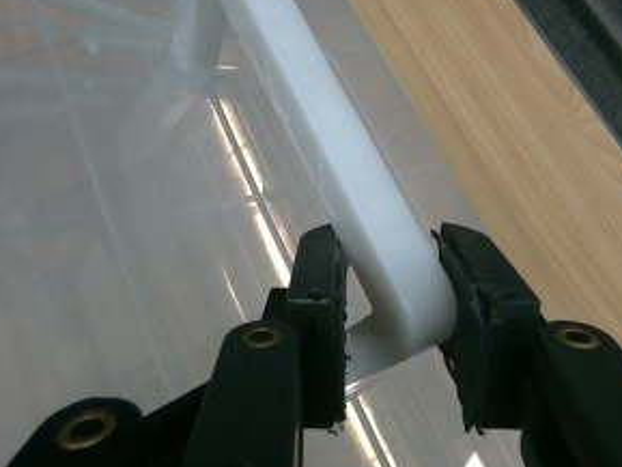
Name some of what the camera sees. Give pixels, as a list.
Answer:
- white handle (326,136)

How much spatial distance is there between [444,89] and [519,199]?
0.398ft

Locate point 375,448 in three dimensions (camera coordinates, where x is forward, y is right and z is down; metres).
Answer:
(0.313, 0.044, 0.145)

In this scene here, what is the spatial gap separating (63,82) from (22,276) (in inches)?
6.04

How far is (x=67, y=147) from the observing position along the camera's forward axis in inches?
14.57

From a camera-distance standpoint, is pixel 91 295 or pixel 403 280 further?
pixel 91 295

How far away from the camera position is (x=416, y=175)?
387 millimetres

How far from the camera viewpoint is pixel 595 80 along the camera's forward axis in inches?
46.46

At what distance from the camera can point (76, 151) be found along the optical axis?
369 mm

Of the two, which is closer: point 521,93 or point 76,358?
point 76,358

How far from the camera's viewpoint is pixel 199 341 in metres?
0.325

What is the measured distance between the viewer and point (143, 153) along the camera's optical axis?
1.212ft

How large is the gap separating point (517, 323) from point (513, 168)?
1.171ft

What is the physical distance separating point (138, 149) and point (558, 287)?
0.347 m

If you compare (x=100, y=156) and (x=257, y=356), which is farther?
(x=100, y=156)

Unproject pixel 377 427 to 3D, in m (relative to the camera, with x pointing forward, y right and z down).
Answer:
(0.317, 0.046, 0.133)

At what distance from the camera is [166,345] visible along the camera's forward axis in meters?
0.326

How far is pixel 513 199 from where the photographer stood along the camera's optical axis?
384mm
